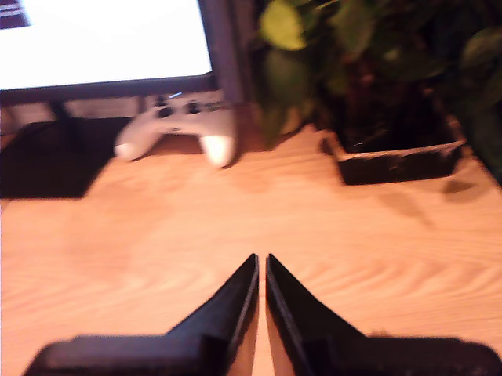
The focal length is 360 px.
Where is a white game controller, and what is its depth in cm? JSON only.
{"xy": [180, 129], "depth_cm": 44.9}
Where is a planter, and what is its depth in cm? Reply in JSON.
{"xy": [399, 156], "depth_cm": 35.2}
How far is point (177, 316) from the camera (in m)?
0.292
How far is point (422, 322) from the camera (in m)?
0.263
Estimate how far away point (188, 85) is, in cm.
34.9
